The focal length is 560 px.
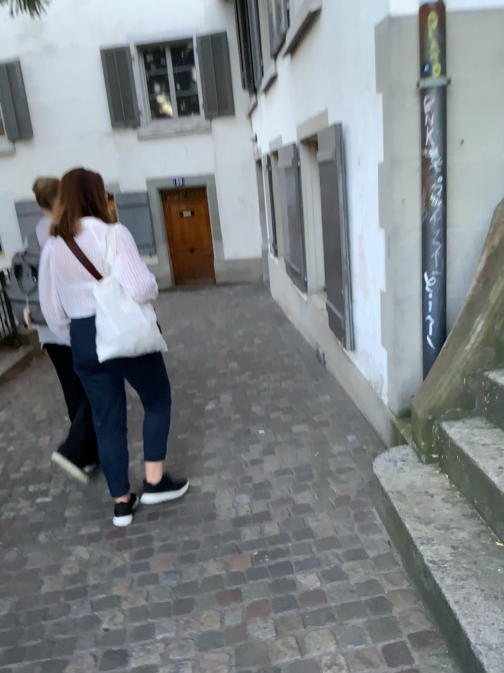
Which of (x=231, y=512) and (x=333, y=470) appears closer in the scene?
(x=231, y=512)

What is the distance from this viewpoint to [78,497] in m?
3.12

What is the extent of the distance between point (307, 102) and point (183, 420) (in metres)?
2.59

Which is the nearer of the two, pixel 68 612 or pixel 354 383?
pixel 68 612

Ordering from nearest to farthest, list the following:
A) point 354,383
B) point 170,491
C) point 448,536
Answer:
point 448,536 → point 170,491 → point 354,383

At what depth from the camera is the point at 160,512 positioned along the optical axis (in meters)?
2.81

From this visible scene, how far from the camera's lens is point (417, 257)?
2.69 meters

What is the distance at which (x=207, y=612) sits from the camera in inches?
81.1

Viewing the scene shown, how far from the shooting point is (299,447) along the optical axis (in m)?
3.36

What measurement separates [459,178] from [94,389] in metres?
2.00

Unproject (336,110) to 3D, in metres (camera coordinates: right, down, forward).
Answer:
(0.52, -1.34, 3.43)

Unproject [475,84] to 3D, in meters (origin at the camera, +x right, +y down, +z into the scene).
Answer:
(1.03, -1.13, 2.57)

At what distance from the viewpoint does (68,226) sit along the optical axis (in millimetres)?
2453

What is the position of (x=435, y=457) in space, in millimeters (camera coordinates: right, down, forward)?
(795, 551, 2402)

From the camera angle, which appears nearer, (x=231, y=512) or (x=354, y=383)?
(x=231, y=512)

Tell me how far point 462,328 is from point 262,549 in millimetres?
1262

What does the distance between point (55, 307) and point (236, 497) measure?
1.30 m

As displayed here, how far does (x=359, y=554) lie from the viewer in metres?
2.25

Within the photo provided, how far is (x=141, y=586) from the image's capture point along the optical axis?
7.42 feet

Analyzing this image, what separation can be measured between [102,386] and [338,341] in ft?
6.01

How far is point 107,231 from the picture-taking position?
2.45m

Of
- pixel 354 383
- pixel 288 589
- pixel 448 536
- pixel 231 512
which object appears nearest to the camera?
pixel 448 536

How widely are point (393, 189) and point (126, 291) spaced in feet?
4.47
